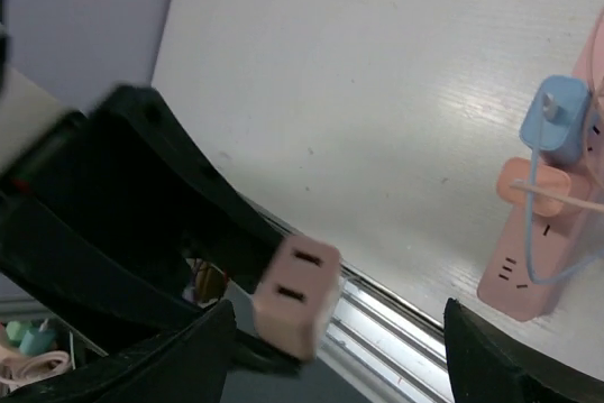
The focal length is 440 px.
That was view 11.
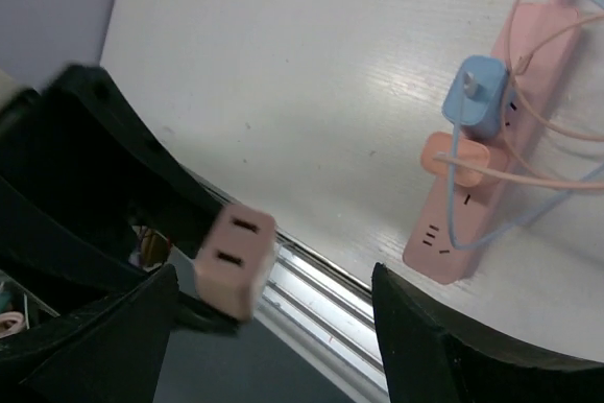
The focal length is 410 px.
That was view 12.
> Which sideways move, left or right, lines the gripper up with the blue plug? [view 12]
Right.
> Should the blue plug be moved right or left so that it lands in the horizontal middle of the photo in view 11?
Left.
